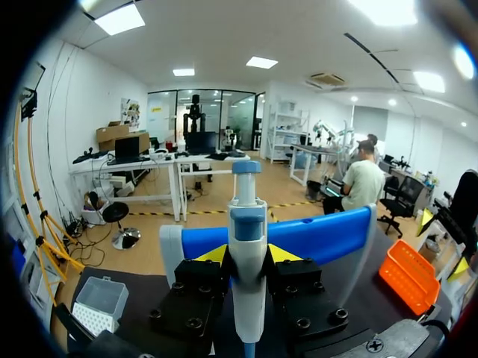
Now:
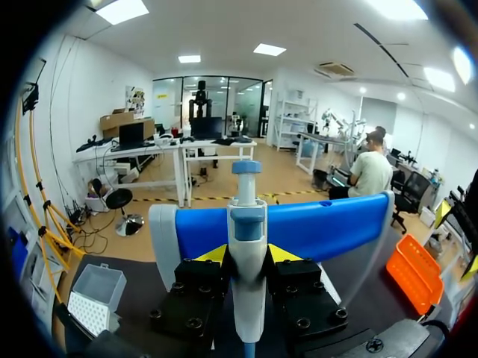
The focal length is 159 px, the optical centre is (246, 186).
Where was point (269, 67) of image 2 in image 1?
[261, 80]
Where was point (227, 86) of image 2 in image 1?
[220, 99]
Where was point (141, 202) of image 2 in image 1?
[137, 216]
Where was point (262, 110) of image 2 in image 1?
[255, 123]
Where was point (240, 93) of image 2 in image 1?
[234, 106]
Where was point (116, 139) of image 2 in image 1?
[112, 153]
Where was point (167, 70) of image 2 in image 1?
[162, 83]
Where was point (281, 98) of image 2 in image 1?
[274, 110]
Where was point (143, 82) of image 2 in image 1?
[139, 95]
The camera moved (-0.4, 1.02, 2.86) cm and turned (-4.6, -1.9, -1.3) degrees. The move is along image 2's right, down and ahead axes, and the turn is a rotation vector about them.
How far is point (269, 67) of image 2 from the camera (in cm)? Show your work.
Match in image 1: (261, 80)
Lens distortion: too large to triangulate
Depth ≈ 392.5 cm
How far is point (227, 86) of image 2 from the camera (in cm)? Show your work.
Match in image 1: (220, 99)
Lens distortion: too large to triangulate
Depth ≈ 474.9 cm
